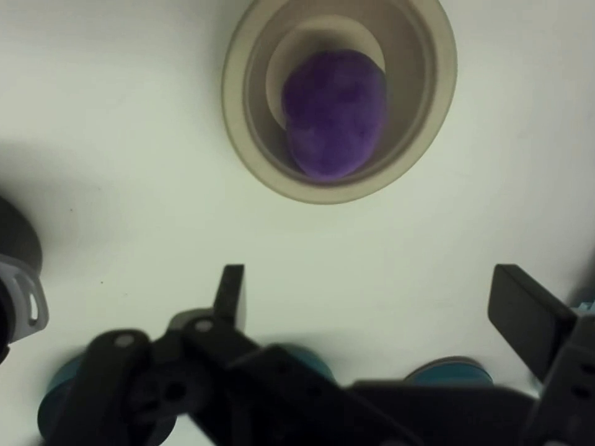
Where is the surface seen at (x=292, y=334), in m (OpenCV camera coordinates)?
(-0.005, 0.105, 0.429)

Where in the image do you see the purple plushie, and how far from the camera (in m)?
(336, 115), 0.271 m

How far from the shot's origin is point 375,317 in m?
0.446

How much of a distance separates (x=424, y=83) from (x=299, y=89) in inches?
3.57

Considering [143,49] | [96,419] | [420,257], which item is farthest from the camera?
[420,257]

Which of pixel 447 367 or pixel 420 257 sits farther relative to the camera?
pixel 447 367

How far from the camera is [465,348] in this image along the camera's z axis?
50.0 centimetres

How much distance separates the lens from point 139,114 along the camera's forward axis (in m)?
0.303

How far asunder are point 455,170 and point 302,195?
0.147 m

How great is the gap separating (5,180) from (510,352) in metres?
0.519

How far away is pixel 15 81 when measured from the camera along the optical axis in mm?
275

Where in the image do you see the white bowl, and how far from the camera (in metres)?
[234, 104], 0.281 metres

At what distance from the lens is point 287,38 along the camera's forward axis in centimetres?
30.1

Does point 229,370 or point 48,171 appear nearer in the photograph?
point 229,370

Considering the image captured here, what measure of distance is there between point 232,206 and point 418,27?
17.9 centimetres

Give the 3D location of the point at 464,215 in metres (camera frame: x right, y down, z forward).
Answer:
(0.148, -0.006, 0.413)

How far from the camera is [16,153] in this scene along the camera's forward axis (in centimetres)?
29.5

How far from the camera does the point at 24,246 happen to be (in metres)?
0.294

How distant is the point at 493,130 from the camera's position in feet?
1.241
